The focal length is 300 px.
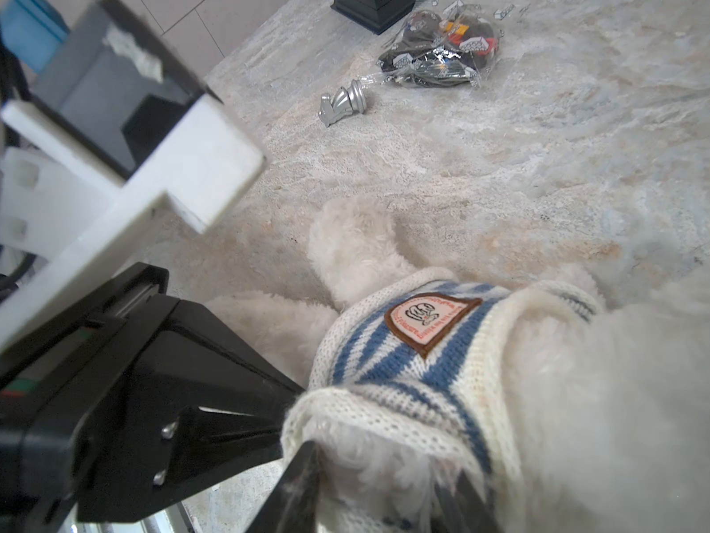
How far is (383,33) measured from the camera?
0.394 metres

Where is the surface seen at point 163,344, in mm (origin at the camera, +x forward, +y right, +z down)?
(101, -63, 25)

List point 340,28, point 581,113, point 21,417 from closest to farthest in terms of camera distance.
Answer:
point 21,417 → point 581,113 → point 340,28

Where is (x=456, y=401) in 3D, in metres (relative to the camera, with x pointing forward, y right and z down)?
(0.088, 0.031, 0.039)

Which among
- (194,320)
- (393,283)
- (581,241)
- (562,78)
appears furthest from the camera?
(562,78)

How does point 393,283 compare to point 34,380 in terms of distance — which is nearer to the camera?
point 34,380

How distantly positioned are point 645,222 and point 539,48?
201 millimetres

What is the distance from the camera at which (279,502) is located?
0.065m

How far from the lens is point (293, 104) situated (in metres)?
0.385

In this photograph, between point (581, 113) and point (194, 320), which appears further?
point (581, 113)

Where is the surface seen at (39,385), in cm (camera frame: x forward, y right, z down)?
(7.3, -7.5, 2.6)

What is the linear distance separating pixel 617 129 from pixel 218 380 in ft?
1.052

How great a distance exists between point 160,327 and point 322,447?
71mm

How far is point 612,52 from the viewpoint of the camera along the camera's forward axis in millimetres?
273

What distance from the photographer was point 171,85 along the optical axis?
7.9 centimetres

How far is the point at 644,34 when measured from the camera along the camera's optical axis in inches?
10.69

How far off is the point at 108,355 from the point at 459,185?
0.822 ft

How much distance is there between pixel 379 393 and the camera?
0.093 meters

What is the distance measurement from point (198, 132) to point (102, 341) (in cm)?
6.4

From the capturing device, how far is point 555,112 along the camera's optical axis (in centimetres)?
26.2

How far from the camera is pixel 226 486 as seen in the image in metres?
0.205

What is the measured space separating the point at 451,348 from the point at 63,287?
112 mm
